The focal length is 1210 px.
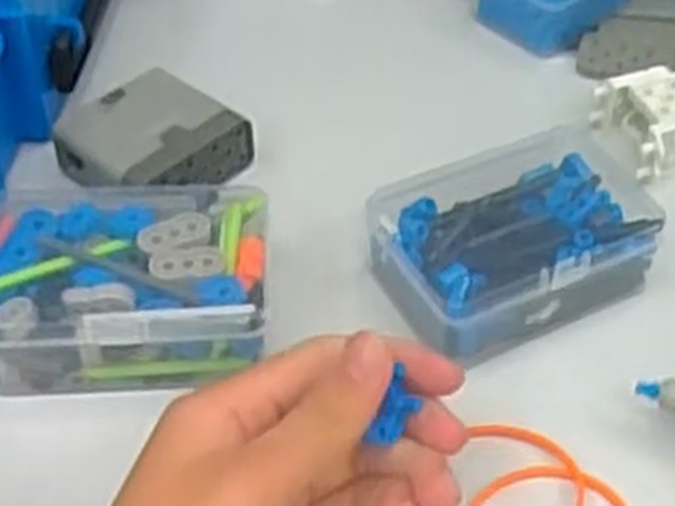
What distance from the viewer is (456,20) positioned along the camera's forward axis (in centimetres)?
55.7

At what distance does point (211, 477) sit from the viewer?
1.045 feet

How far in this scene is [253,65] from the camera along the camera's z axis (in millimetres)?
521

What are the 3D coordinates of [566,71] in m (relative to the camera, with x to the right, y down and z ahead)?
(0.101, -0.080, 0.527)

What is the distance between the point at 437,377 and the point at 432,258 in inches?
2.77

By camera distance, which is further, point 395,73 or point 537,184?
point 395,73

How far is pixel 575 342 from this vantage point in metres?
0.423

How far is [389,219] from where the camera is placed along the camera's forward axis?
42.9cm

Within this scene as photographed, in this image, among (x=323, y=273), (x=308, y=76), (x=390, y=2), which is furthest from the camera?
(x=390, y=2)

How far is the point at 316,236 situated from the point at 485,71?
0.124 meters

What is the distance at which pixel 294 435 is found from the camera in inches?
12.84

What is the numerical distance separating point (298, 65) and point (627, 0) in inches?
6.45

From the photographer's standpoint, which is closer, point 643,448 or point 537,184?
point 643,448

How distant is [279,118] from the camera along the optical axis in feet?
1.629

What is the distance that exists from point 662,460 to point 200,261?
167mm

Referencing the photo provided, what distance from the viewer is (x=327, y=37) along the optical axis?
0.542 metres

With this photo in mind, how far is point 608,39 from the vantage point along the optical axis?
54.0cm

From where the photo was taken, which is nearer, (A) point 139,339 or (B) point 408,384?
(B) point 408,384

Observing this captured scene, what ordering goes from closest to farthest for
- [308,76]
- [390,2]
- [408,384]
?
[408,384]
[308,76]
[390,2]

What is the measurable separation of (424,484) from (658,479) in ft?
0.295

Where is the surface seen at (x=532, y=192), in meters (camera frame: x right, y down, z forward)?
(0.072, -0.023, 0.446)

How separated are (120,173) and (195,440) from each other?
0.499 ft

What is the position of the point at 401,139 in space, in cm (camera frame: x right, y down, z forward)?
(2.6, -4.6, 49.5)
